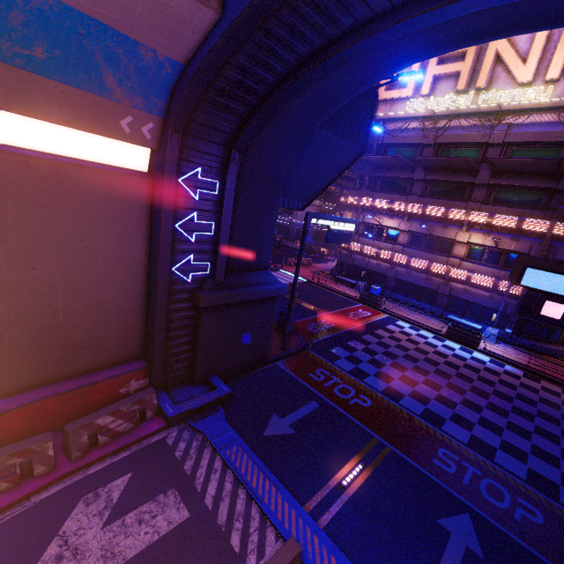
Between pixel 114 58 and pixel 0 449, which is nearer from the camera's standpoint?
pixel 114 58

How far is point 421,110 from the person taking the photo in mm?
23797

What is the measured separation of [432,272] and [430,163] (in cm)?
934

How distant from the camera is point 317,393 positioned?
12.4 m

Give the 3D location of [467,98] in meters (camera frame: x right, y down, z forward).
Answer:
(14.44, -14.30, 21.95)

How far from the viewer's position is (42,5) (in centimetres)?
502

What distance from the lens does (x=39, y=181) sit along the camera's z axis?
6.80 metres

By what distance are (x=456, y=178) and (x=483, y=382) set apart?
16692 millimetres

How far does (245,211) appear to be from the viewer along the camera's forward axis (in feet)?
35.6

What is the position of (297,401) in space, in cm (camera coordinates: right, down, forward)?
(64, 493, 1164)

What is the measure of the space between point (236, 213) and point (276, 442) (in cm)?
818

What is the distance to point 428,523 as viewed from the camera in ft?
25.4

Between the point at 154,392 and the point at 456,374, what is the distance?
52.0 ft

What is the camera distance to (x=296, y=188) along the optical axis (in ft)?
49.6

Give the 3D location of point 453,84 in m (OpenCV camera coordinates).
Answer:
(13.69, -15.81, 22.53)

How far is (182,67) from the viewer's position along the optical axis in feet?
22.4

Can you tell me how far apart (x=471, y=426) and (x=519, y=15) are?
1360cm

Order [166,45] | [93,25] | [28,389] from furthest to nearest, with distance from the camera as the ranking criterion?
[28,389], [166,45], [93,25]

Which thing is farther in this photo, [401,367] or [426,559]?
[401,367]

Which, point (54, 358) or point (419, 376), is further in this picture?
point (419, 376)

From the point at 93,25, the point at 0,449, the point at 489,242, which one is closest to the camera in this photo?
the point at 93,25

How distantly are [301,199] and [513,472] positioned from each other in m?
15.0

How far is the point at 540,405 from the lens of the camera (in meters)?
14.6
